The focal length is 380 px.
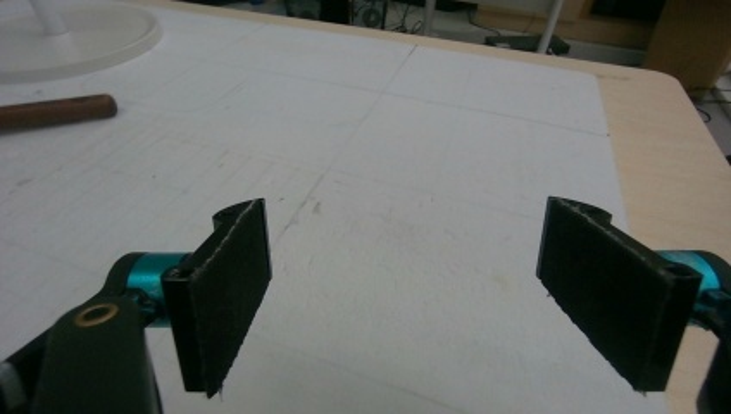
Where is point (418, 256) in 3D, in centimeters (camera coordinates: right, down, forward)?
(3.0, 2.8, 21.1)

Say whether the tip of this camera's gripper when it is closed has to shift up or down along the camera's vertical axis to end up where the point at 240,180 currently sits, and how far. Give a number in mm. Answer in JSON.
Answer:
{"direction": "up", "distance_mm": 24}

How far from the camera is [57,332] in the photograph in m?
0.06

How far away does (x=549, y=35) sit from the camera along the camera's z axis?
5.690 ft

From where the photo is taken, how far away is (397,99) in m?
0.34

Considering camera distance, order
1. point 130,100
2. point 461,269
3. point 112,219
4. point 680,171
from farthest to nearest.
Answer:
point 130,100
point 680,171
point 112,219
point 461,269

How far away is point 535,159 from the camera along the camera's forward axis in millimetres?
280

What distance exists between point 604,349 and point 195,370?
82mm

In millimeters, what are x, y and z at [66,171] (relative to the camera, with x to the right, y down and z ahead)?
(-208, -24, 258)

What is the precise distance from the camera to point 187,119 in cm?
31.1

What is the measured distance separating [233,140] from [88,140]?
11.1 centimetres

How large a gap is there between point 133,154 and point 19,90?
0.17 metres

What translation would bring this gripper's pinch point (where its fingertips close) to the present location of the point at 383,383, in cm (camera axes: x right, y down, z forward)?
(-0.1, 6.9, 4.8)

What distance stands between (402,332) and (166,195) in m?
0.17

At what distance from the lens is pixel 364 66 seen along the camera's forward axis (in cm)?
39.2

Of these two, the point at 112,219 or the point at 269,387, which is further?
the point at 112,219

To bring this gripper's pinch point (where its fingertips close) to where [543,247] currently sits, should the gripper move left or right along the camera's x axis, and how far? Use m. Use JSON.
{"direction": "right", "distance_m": 0.040}

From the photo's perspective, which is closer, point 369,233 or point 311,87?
point 369,233

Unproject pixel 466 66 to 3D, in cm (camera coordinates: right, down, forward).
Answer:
(10.8, -14.9, 39.8)

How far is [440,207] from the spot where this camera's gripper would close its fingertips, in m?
0.13

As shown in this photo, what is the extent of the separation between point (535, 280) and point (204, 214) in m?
0.20

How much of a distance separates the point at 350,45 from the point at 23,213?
340mm

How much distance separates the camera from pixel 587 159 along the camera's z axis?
0.28 metres

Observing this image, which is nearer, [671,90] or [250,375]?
[250,375]

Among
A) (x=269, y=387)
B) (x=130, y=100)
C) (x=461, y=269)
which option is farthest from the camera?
(x=130, y=100)

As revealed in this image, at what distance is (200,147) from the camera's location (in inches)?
11.13

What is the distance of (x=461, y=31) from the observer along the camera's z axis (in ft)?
7.60
